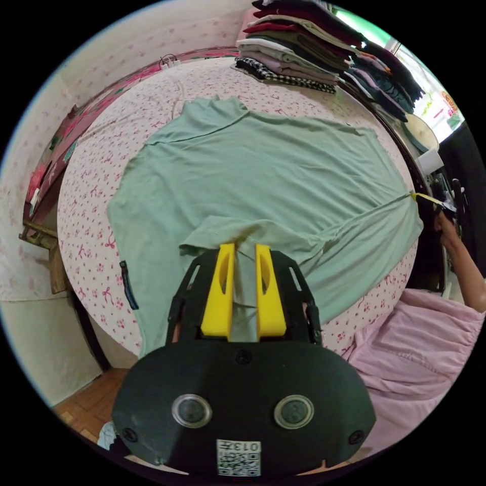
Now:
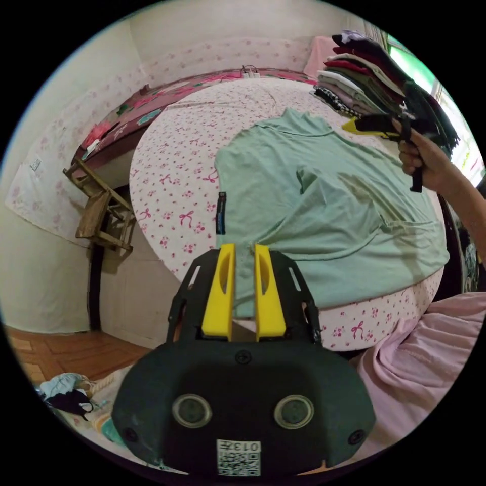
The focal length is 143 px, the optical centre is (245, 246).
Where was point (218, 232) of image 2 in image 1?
[131, 308]
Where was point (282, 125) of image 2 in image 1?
[177, 131]
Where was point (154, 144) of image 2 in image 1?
[68, 203]
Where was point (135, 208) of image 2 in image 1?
[73, 287]
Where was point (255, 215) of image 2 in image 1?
[154, 283]
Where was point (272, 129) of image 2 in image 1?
[163, 143]
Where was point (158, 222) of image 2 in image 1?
[91, 302]
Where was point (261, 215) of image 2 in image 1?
[160, 282]
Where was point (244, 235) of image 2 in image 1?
[152, 307]
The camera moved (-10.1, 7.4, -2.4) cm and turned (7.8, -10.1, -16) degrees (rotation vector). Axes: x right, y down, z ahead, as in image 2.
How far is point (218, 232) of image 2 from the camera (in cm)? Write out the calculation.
Same point in image 1: (131, 308)
Lens distortion: too large to triangulate
Depth by eye ≈ 17.1 cm
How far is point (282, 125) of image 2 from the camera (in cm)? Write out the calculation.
Same point in image 1: (177, 131)
Lens distortion: too large to triangulate
Depth by eye ≈ 22.8 cm
